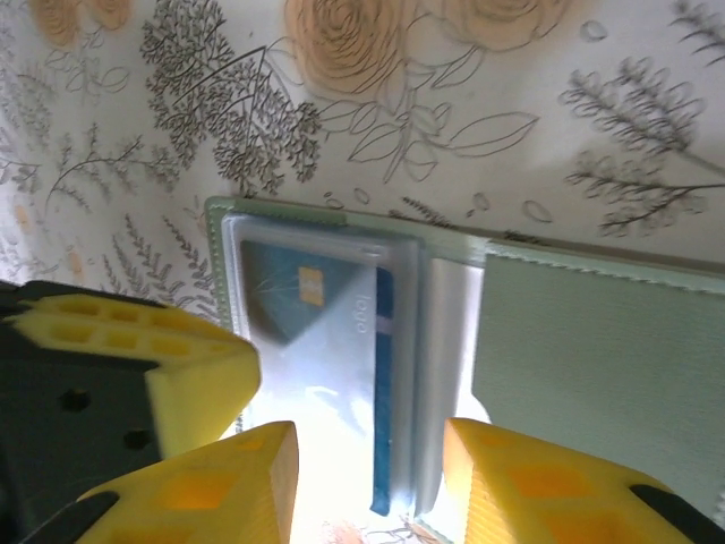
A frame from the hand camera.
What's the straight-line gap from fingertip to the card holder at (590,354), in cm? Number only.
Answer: 5
